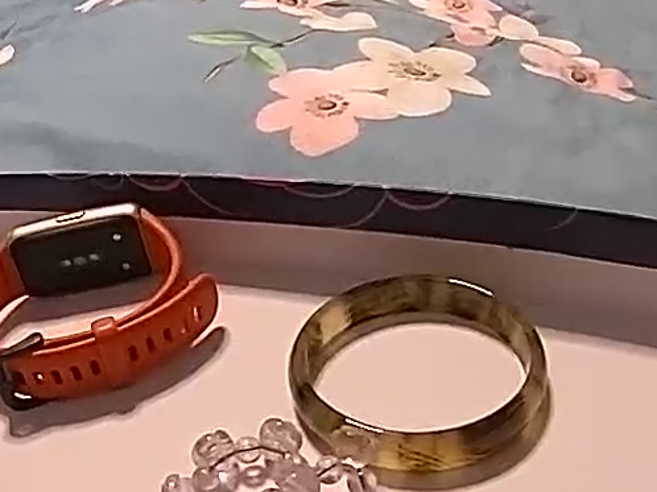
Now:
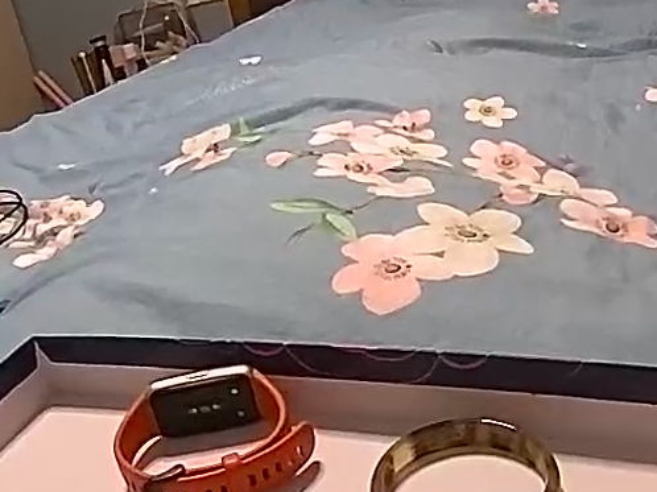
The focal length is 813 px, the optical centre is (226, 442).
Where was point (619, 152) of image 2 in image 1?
[584, 3]
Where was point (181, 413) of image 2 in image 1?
[51, 267]
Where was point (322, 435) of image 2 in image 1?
[227, 293]
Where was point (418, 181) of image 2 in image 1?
[359, 16]
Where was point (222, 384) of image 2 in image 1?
[102, 228]
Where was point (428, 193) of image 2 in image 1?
[369, 28]
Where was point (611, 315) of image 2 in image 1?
[582, 169]
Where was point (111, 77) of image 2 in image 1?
out of view
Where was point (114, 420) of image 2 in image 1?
out of view
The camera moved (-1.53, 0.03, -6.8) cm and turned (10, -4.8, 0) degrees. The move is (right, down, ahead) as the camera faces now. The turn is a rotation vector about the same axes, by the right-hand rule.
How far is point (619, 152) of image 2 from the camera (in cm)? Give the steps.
Same point in image 1: (584, 3)
Lens distortion: too large to triangulate
Depth by eye ≈ 72.1 cm
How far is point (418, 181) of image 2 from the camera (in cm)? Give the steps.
Same point in image 1: (359, 16)
Lens distortion: too large to triangulate
Depth by eye ≈ 62.6 cm
